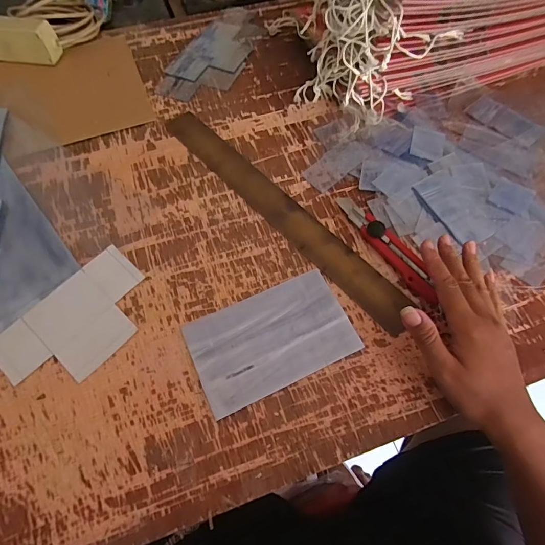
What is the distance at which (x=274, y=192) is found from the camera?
0.49 metres

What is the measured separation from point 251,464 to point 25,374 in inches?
9.95

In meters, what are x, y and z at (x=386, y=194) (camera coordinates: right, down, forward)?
(0.150, -0.103, 0.480)

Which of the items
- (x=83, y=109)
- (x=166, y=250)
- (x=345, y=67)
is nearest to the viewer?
(x=166, y=250)

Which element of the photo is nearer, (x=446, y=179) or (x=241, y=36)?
(x=446, y=179)

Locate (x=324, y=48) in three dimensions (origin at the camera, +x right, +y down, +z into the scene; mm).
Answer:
(76, -329, 535)

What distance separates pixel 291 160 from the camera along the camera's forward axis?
52.1 centimetres

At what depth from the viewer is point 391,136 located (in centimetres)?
52.8

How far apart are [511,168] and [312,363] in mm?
382

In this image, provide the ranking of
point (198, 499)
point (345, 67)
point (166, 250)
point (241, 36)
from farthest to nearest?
point (241, 36), point (345, 67), point (166, 250), point (198, 499)

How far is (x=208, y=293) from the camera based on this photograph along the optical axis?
42.5 centimetres

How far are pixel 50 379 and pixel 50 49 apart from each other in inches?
21.03

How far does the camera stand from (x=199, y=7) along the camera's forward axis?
714 millimetres

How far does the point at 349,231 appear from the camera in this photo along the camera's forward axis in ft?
1.51

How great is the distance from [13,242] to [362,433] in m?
0.46

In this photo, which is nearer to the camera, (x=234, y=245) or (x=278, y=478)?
(x=278, y=478)

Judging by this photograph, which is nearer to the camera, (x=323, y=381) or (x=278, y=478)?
(x=278, y=478)

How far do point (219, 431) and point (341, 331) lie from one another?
163 millimetres

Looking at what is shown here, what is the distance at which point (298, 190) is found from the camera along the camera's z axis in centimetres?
49.3

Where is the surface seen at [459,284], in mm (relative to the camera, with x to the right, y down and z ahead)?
(192, 12, 374)

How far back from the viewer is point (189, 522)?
1.072 feet

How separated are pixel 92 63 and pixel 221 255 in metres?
0.45

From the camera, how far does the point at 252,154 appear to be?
522 mm
